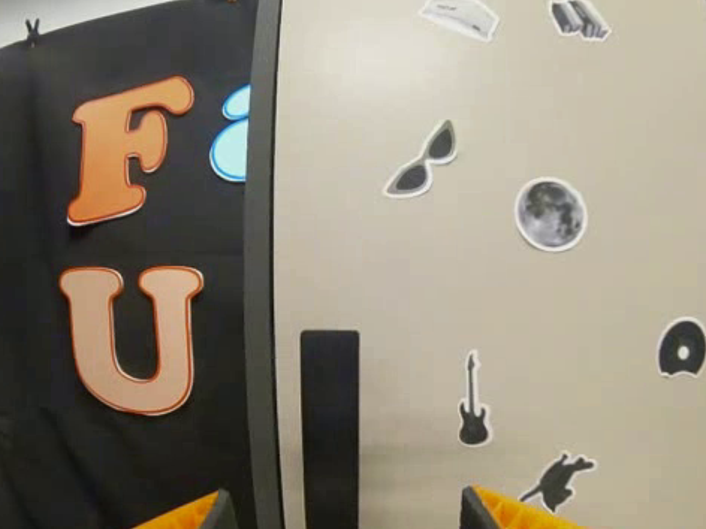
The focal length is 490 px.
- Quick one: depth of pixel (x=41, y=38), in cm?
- 90.0 centimetres
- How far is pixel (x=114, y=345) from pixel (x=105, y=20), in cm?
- 84.0 centimetres
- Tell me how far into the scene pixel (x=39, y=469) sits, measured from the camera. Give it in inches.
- 30.0 inches
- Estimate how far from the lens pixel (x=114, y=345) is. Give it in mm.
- 804 millimetres
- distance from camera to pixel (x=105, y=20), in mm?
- 897 millimetres
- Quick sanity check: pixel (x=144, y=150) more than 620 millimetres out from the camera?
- Yes
